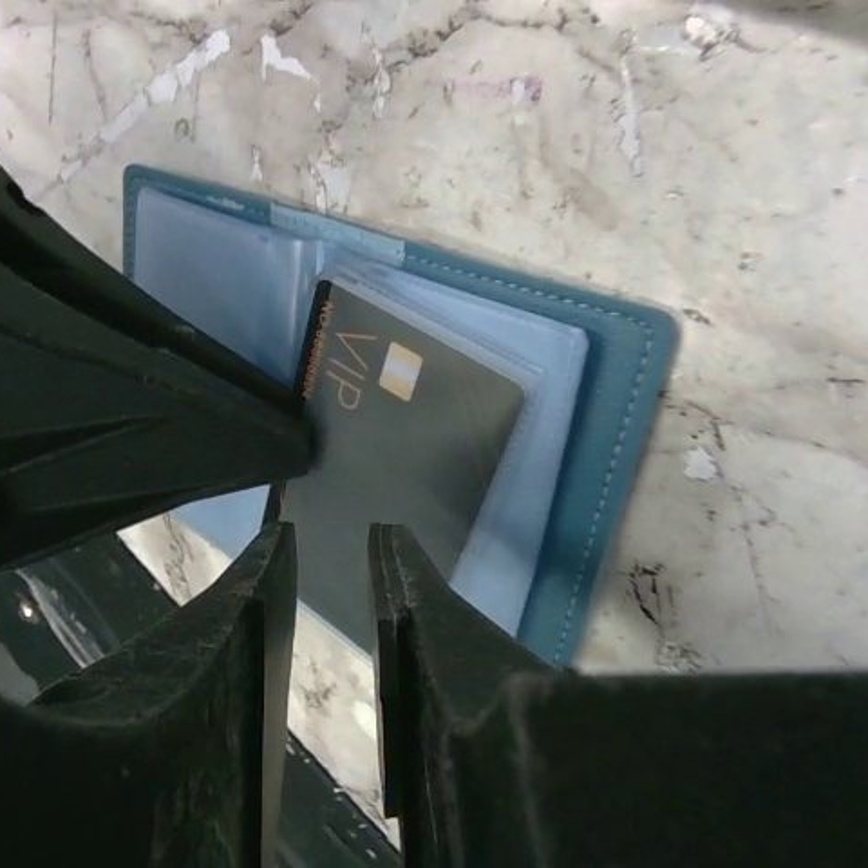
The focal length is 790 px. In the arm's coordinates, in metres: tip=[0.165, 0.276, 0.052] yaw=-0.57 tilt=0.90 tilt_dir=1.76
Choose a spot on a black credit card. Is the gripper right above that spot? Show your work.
Black credit card: pixel (411, 405)
Where the gripper would land: (441, 488)
Gap right in the picture ≈ -0.008 m
Gap up in the picture ≈ 0.018 m
Picture right, in the arm's axes = (cos(yaw), sin(yaw)) = (cos(-0.57), sin(-0.57)) = (0.842, -0.540)
Picture up, in the arm's axes = (-sin(yaw), cos(yaw)) = (0.540, 0.842)
Move = gap right × picture right + gap up × picture up = -0.008 × (0.842, -0.540) + 0.018 × (0.540, 0.842) = (0.003, 0.019) m
Target = tip + move = (0.165, 0.276) + (0.003, 0.019) = (0.168, 0.295) m
Distance to move = √(0.003² + 0.019²) = 0.019 m
Lined up (within 0.02 m)? 0.019 < 0.02, so yes
